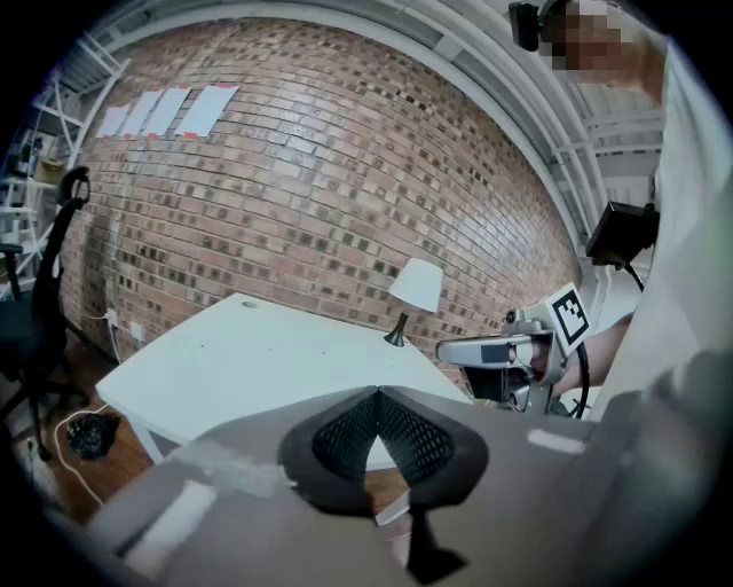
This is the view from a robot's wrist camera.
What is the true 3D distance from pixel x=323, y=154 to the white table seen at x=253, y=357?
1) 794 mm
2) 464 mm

1)

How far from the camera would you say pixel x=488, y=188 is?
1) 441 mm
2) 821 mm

2)

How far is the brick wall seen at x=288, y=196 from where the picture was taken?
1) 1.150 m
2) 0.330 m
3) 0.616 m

3)

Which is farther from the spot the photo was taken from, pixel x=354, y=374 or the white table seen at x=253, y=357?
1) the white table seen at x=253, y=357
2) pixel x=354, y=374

2)

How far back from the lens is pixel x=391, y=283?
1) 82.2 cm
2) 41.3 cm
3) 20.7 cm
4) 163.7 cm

1)

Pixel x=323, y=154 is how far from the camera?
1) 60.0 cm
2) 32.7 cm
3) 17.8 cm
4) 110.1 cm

1)

